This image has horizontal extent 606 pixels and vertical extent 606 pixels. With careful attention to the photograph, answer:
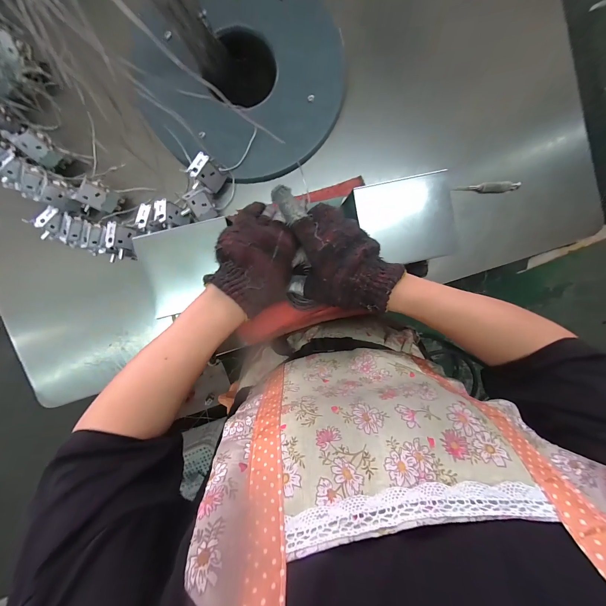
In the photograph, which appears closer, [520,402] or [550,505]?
[550,505]

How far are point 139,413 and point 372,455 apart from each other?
0.221 metres

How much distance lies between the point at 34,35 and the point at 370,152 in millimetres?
586

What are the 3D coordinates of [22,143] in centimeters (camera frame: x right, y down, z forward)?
(-39.8, -22.7, 38.2)

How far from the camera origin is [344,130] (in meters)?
0.607

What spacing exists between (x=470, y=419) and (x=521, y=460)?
36 millimetres

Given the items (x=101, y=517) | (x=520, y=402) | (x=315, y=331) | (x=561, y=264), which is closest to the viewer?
(x=101, y=517)

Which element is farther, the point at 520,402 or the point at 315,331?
the point at 315,331

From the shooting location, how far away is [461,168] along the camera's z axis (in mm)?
530

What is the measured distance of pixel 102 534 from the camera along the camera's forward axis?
19.2 centimetres

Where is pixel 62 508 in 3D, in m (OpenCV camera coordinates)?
(-0.189, 0.162, 0.211)

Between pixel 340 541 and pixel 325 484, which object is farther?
pixel 325 484

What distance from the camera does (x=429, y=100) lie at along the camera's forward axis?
1.713 ft

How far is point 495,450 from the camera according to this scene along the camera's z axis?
18.6cm

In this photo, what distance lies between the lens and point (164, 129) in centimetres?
39.3

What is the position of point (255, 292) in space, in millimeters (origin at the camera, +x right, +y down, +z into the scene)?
(-53, -12, 298)

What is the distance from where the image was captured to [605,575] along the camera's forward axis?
0.456 feet

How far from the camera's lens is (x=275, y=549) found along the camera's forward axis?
0.499 feet

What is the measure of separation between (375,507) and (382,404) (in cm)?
7.3

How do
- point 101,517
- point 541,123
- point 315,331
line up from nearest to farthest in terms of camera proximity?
point 101,517, point 315,331, point 541,123

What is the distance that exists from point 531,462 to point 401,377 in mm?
105

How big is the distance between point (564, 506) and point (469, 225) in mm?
444

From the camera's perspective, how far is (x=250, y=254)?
0.292 m
